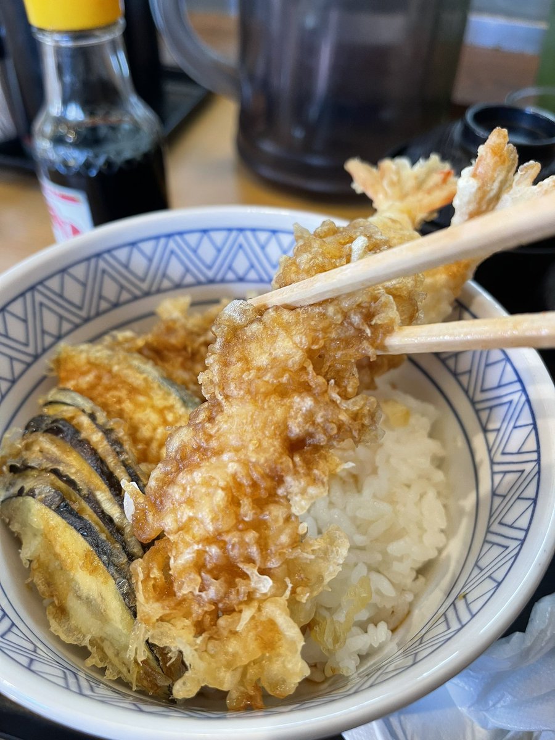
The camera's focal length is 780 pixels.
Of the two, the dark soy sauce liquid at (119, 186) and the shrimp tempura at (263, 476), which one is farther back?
the dark soy sauce liquid
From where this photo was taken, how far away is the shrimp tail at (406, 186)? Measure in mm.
271mm
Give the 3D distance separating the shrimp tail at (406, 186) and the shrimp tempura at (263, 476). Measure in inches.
4.8in
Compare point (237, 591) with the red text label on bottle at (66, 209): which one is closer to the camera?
point (237, 591)
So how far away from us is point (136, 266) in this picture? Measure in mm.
292mm
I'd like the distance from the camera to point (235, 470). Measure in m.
0.209m
